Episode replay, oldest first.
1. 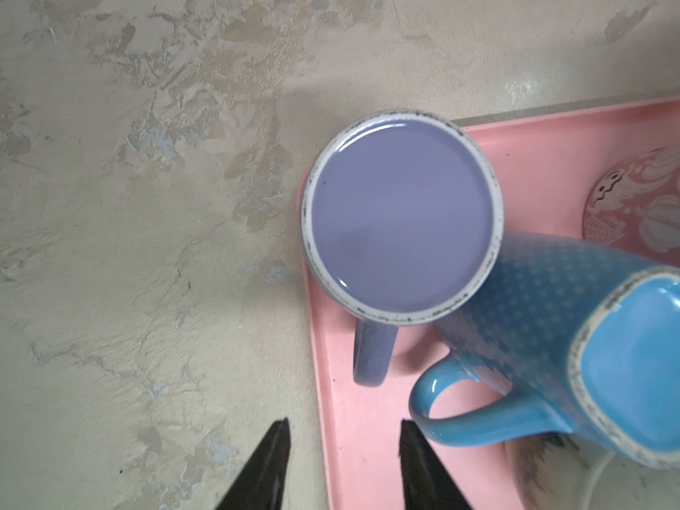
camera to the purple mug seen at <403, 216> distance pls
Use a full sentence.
The purple mug seen at <403, 216> sits 10.7 cm from the camera.
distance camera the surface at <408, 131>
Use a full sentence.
The camera sees the surface at <408, 131> at a depth of 10.3 cm.
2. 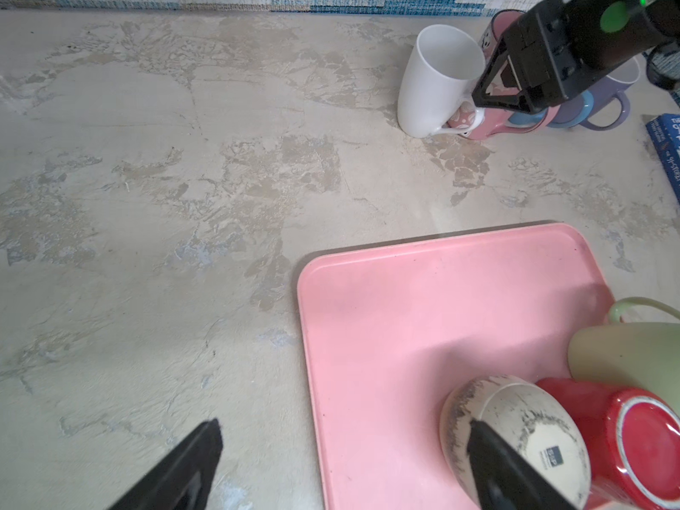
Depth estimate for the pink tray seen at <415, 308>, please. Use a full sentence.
The range from the camera to the pink tray seen at <415, 308> is 31.5 cm.
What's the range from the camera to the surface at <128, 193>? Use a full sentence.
Judging by eye, the surface at <128, 193> is 31.1 cm from the camera.
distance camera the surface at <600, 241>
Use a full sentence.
Measured from the camera, the surface at <600, 241> is 38.9 cm away.
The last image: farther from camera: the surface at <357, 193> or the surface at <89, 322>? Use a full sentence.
Between the surface at <89, 322> and the surface at <357, 193>, the one that lies farther from the camera is the surface at <357, 193>.
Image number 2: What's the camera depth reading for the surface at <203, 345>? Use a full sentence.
The surface at <203, 345> lies at roughly 27.6 cm from the camera.
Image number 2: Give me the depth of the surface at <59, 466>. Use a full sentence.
Along the camera's viewing axis, the surface at <59, 466> is 23.4 cm out.
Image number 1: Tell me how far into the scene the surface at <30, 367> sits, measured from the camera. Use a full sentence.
Relative to the camera, the surface at <30, 367> sits at a depth of 20.9 cm.
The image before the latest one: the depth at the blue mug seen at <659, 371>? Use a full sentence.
From the lens, the blue mug seen at <659, 371> is about 8.3 cm away.
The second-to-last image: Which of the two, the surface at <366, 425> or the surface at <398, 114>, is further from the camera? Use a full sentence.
Checking the surface at <366, 425> against the surface at <398, 114>, the farther from the camera turns out to be the surface at <366, 425>.
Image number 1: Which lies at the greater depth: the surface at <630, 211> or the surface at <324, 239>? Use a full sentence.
Of the surface at <630, 211> and the surface at <324, 239>, the camera is farther from the surface at <630, 211>.
